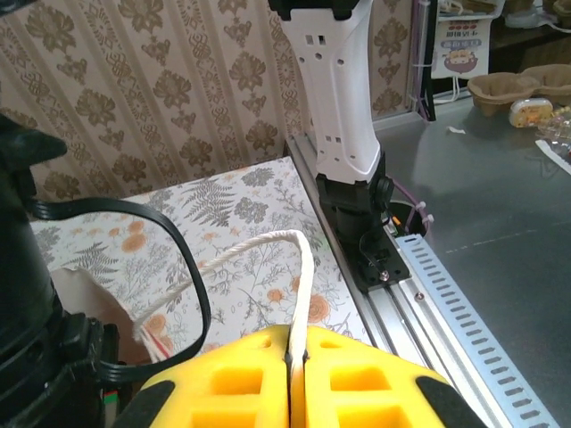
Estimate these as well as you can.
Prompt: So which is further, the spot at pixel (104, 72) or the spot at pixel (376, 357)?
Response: The spot at pixel (104, 72) is further away.

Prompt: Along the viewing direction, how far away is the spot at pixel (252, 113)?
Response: Maybe 69.5 cm.

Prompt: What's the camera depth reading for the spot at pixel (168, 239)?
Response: About 57.8 cm from the camera.

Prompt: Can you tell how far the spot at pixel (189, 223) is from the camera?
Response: 59.9 cm from the camera.

